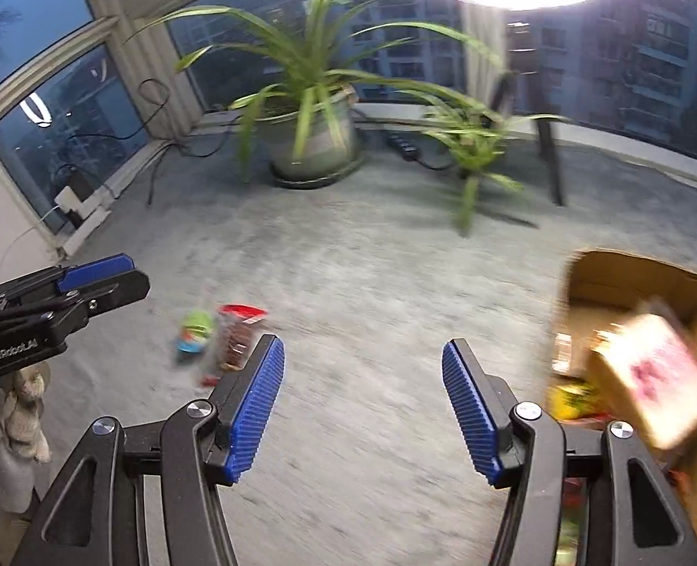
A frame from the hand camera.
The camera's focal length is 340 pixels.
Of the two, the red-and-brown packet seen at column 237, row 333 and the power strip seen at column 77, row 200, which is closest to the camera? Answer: The red-and-brown packet is the nearer one.
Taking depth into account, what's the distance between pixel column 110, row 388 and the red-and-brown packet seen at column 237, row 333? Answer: 20.1 centimetres
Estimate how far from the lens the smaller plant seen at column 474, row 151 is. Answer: About 31.0 centimetres from the camera.
